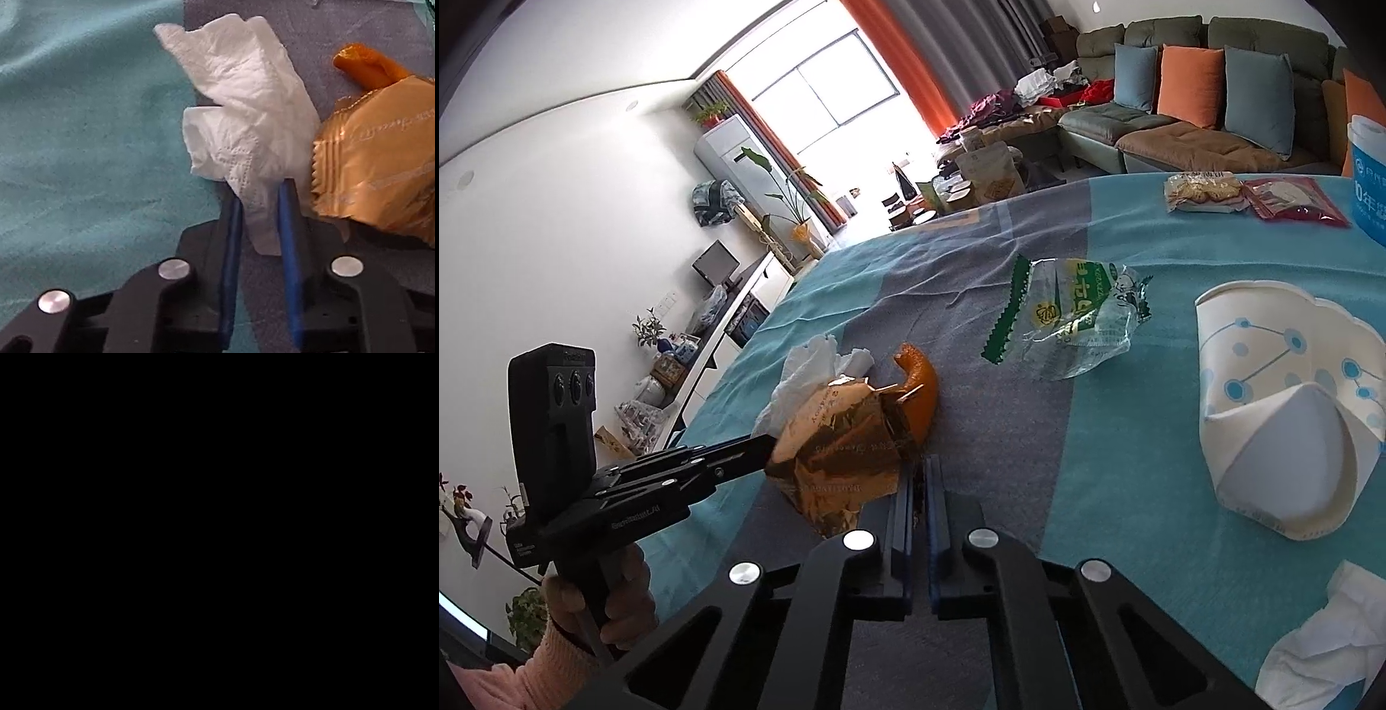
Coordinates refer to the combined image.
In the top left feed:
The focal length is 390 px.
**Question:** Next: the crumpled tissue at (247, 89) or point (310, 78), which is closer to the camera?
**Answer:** The crumpled tissue at (247, 89), it seems.

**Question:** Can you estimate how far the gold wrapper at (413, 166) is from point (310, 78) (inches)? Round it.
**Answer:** Somewhere around 3 inches.

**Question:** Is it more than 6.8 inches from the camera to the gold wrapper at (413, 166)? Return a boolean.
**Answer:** False

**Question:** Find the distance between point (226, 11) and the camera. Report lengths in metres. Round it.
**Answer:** Around 0.18 metres.

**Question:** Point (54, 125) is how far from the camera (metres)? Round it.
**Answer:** Maybe 0.14 metres.

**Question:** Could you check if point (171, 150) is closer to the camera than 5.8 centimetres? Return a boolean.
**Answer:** False

